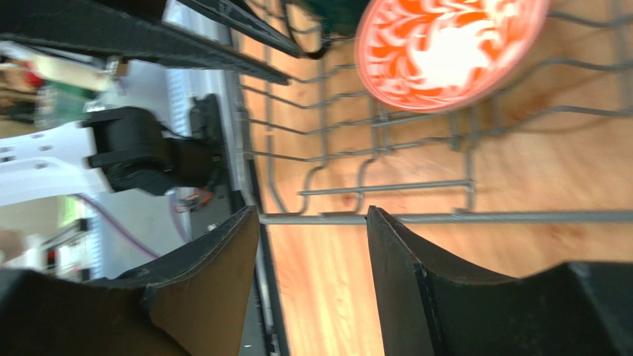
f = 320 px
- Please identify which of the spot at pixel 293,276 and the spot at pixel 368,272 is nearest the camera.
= spot at pixel 368,272
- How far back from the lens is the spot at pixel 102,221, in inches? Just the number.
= 26.7
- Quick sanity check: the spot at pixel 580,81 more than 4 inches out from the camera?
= yep
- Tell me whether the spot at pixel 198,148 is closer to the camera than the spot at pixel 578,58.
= nope
